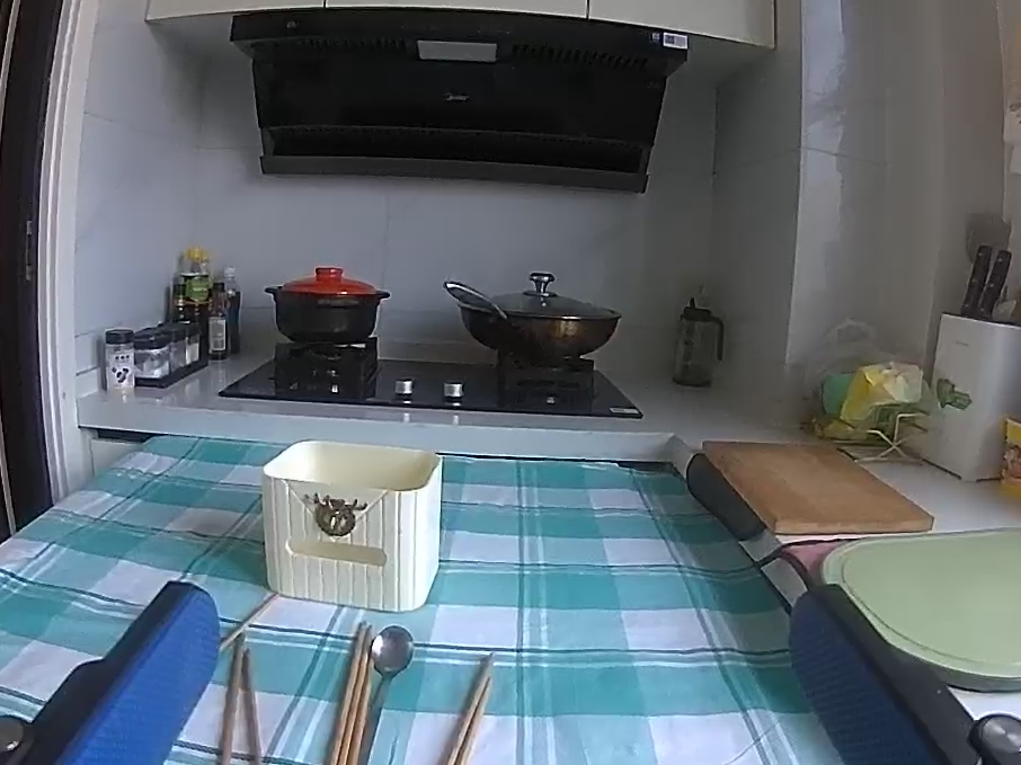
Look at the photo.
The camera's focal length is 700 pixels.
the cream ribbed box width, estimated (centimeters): 17
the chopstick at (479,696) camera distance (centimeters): 51
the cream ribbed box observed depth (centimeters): 61
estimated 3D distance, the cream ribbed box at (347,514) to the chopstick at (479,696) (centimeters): 21
